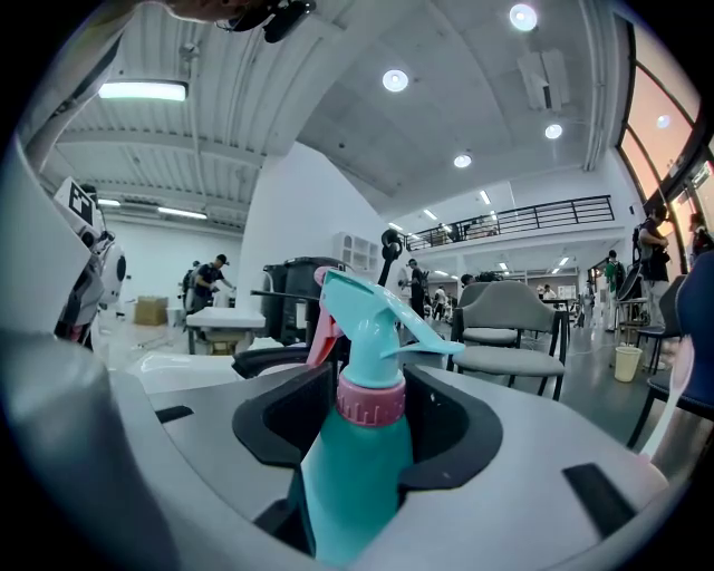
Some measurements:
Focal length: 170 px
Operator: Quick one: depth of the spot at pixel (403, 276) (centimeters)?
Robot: Somewhere near 444.9 centimeters.
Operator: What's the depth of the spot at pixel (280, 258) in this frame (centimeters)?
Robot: That's 239.0 centimeters.
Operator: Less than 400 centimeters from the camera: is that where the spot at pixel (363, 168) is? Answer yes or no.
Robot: No.
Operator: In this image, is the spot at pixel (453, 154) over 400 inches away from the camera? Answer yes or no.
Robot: No.
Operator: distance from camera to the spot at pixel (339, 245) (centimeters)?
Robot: Approximately 306.8 centimeters.
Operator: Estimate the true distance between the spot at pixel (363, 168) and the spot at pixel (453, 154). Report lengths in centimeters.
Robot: About 317.8 centimeters, straight-line.
